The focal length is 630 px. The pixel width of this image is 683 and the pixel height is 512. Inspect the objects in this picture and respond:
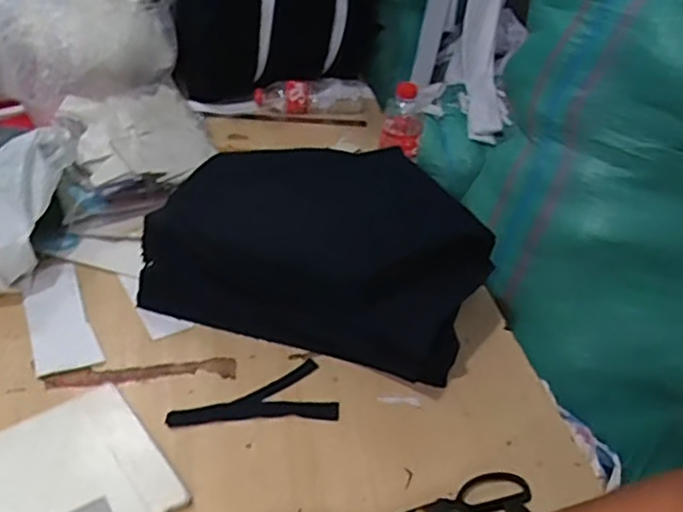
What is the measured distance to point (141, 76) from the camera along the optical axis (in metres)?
1.155

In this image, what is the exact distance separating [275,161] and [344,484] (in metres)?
0.455

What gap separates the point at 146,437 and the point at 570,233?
1.963 feet

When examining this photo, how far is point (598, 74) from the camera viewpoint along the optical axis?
842 mm

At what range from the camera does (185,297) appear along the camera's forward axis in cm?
81.6

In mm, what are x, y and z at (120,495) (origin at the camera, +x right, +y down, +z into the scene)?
(-217, 236, 615)

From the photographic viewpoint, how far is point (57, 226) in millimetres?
912

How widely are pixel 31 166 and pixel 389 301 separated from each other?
49.0cm

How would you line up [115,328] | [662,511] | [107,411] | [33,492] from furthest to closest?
[115,328] → [107,411] → [33,492] → [662,511]

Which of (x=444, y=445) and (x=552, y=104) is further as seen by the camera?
(x=552, y=104)

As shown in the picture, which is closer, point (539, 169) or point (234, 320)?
point (234, 320)

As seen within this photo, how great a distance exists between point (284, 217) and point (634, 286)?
0.467 m

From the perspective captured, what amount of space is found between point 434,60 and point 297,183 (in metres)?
0.955

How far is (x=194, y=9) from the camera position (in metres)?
1.230

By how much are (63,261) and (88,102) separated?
0.332 m

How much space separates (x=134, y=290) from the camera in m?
0.844

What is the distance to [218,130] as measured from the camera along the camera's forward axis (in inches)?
48.08

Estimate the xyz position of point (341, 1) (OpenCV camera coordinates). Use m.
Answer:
(0.000, -0.529, 1.311)

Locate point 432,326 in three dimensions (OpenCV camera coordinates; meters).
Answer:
(0.110, 0.086, 0.770)

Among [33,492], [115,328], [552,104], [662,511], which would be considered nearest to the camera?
[662,511]

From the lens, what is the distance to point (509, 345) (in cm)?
84.0

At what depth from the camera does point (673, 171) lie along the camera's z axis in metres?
0.821

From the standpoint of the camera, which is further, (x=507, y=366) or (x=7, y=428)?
(x=507, y=366)
